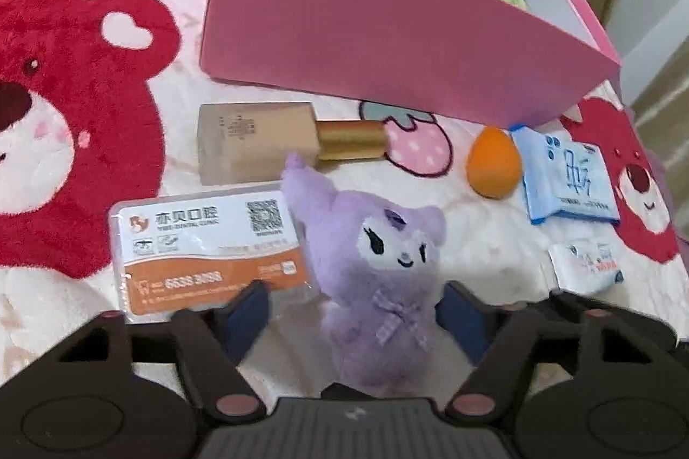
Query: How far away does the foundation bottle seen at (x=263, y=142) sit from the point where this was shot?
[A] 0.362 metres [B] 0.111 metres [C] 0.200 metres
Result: [C] 0.200 metres
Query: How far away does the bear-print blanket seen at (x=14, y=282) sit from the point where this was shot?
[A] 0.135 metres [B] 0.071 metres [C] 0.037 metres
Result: [A] 0.135 metres
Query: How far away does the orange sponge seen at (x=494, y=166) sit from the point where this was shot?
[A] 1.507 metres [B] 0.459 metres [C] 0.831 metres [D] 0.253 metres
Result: [D] 0.253 metres
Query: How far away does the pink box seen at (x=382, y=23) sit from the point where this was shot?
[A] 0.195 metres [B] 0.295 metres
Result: [A] 0.195 metres
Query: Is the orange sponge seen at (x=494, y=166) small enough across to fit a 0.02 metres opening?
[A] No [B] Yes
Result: [A] No
